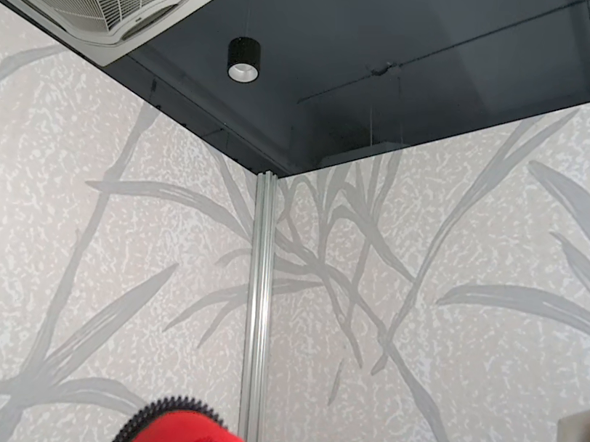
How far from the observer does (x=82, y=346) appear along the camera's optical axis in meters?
0.63

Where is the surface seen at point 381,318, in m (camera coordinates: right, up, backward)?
(0.136, -0.148, -0.824)

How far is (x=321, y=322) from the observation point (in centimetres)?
87.9

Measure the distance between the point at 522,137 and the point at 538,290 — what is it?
8.57 inches

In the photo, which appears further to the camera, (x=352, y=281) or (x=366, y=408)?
(x=352, y=281)

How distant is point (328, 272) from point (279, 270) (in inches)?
4.21

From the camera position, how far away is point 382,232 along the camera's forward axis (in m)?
0.87

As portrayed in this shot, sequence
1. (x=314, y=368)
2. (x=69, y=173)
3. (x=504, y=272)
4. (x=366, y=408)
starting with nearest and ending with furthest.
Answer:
1. (x=69, y=173)
2. (x=504, y=272)
3. (x=366, y=408)
4. (x=314, y=368)

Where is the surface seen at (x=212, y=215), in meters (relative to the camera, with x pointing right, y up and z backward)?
(-0.155, 0.009, -0.888)

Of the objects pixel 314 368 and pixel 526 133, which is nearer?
pixel 526 133

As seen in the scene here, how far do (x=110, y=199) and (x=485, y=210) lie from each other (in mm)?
566

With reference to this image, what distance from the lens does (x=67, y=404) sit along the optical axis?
605 millimetres

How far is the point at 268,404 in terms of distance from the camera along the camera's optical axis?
890 mm

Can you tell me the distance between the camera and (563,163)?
29.28 inches

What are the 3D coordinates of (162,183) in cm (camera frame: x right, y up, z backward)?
(-22.1, 5.8, -78.7)

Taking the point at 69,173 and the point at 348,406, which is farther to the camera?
the point at 348,406

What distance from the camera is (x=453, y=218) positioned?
31.82 inches

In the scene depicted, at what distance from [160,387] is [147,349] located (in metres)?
0.06

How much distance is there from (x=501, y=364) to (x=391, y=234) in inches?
9.81

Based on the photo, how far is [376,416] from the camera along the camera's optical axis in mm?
784

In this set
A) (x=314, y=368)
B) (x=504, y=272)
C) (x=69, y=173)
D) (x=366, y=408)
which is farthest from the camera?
(x=314, y=368)

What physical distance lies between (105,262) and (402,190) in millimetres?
504

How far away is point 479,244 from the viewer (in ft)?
2.55
